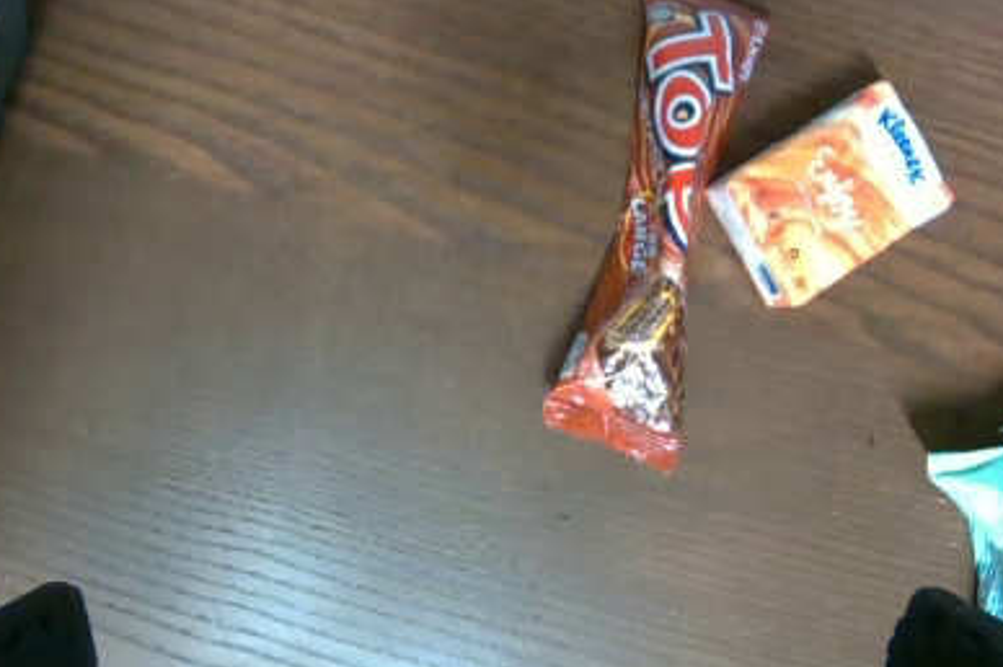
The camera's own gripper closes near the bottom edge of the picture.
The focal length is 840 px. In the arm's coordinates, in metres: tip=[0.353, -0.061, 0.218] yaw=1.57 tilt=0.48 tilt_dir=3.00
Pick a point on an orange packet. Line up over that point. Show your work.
Orange packet: pixel (616, 396)
Spot straight below the gripper: (442, 435)
Gap right in the image ≈ 0.061 m
Gap up in the image ≈ 0.017 m
Image right, in the arm's axes = (cos(yaw), sin(yaw)) = (cos(1.57), sin(1.57)) = (0.001, 1.000)
Image up, in the arm's axes = (-sin(yaw), cos(yaw)) = (-1.000, 0.001)
Move = gap right · image right + gap up · image up = 0.061 · (0.001, 1.000) + 0.017 · (-1.000, 0.001) = (-0.017, 0.061) m
Goal = tip + move = (0.353, -0.061) + (-0.017, 0.061) = (0.336, 0.000) m
Length of the move = √((-0.017)² + 0.061²) = 0.063 m
Lined up to begin with (within 0.02 m)? 0.063 ≥ 0.02, so no
